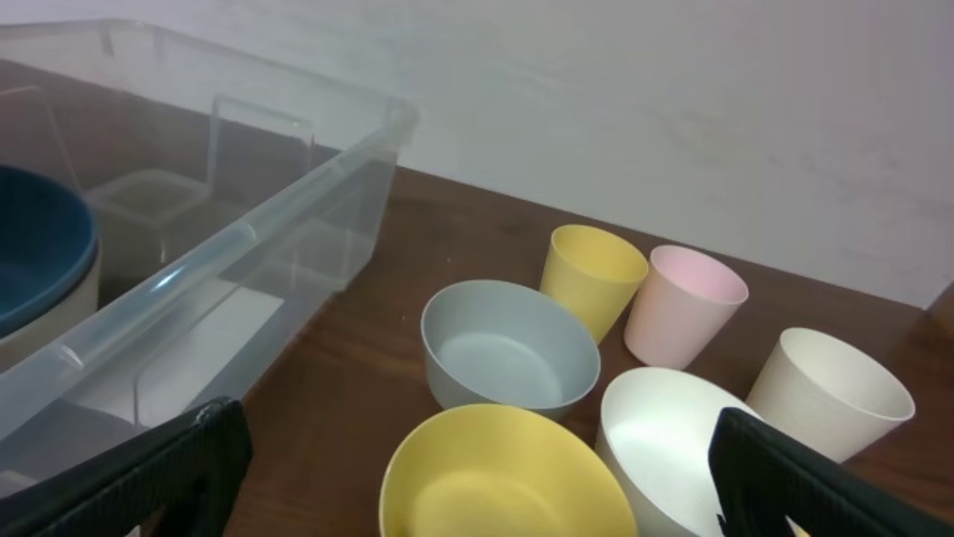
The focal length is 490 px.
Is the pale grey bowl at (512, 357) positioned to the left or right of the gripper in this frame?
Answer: right
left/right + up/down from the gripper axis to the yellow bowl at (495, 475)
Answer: right by 0.012 metres; down by 0.147 metres
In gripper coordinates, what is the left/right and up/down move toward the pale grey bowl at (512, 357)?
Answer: right by 0.028 metres; down by 0.141 metres
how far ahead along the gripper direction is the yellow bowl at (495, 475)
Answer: approx. 0.125 metres
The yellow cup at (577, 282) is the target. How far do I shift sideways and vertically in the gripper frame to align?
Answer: right by 0.072 metres; down by 0.081 metres
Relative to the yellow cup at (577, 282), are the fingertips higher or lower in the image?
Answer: lower
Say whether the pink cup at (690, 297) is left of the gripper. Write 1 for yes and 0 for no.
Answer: 0
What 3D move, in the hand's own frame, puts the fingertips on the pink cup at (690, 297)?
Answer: right by 0.153 metres; down by 0.091 metres; forward by 0.231 metres
